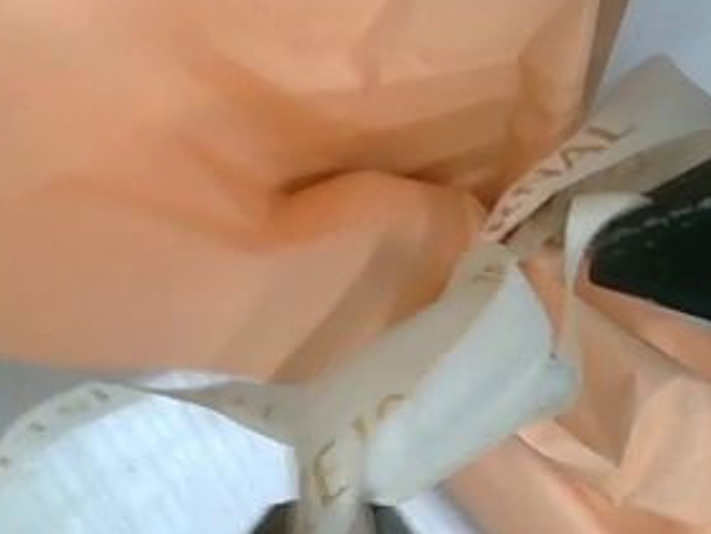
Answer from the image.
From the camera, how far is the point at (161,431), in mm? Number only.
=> 238
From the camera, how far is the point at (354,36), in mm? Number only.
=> 189
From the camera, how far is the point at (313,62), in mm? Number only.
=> 190
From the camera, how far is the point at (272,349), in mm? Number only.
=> 178
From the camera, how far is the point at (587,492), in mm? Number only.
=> 256
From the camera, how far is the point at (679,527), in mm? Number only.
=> 276
